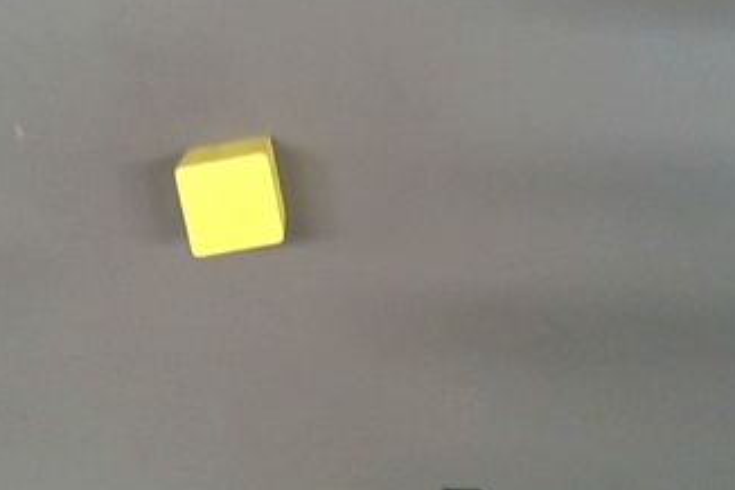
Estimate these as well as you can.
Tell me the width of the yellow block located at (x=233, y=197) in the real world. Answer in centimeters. About 5.3 cm.
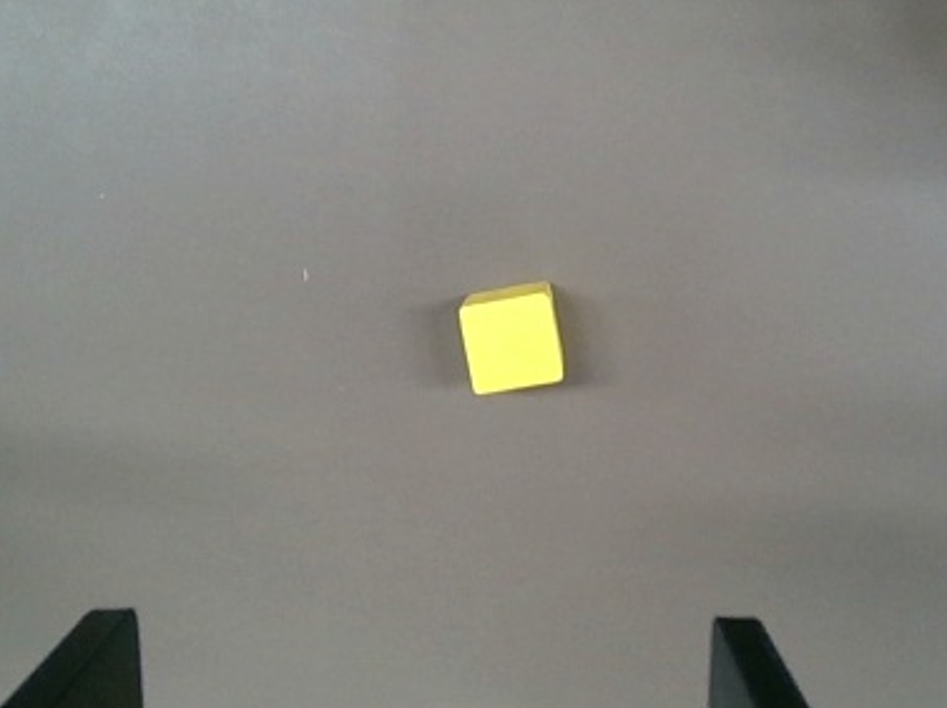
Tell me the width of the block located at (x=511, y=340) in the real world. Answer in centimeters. About 5.3 cm.
